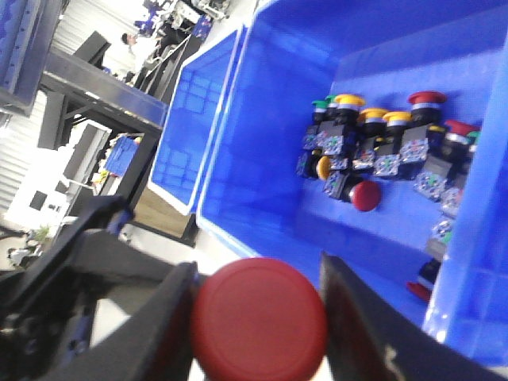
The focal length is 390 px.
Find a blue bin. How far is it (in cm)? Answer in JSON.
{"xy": [202, 90], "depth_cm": 99.5}
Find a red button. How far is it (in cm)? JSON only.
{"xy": [258, 329], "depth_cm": 9.6}
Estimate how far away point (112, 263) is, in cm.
16.7
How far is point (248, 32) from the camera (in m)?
0.58
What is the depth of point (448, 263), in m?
0.20
